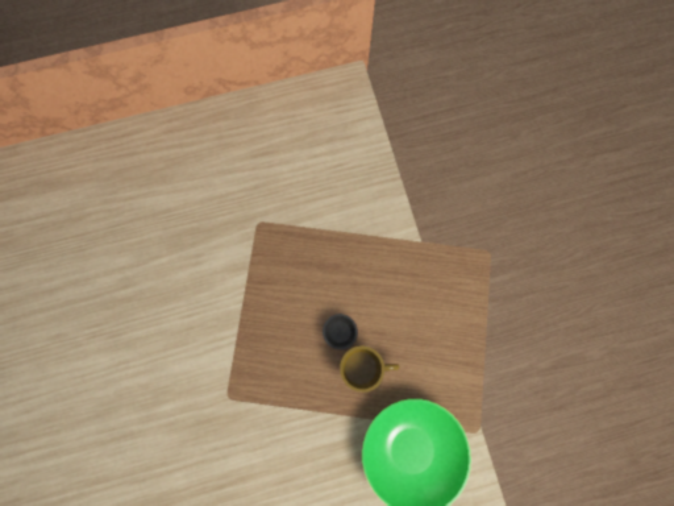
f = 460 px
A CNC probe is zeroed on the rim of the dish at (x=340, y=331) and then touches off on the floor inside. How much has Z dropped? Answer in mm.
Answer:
18
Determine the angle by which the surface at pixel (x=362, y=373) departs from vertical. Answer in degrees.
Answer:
90
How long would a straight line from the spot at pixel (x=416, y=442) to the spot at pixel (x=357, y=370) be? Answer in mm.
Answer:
151
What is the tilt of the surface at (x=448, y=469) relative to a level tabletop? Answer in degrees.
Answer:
40
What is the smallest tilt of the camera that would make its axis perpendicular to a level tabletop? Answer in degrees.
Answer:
12
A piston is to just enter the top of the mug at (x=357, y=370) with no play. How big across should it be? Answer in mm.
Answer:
63
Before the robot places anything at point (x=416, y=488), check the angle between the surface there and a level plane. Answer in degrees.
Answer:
34
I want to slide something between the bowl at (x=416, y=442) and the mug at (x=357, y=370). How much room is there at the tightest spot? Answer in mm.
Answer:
38
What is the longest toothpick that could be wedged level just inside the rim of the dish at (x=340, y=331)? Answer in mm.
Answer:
53
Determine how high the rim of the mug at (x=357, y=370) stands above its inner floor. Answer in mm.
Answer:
56
